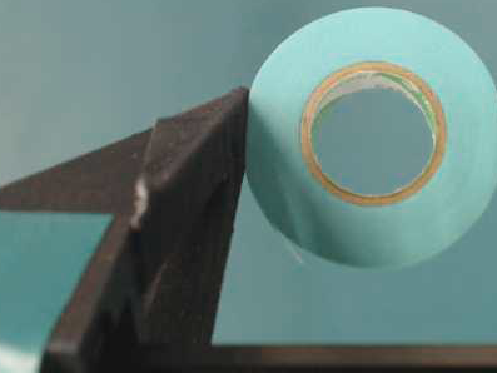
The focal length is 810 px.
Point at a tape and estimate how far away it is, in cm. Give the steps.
Position in the image: (349, 53)
Opposite edges: (374, 8), (374, 265)
Apparent size = 265 - 8 = 257 px
Actual size ≈ 5.2 cm
Distance = focal length × actual size / apparent size = 810 × 5.2 / 257 = 16.4 cm
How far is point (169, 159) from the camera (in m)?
0.110
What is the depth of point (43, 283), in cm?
7.9
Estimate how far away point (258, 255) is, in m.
0.317
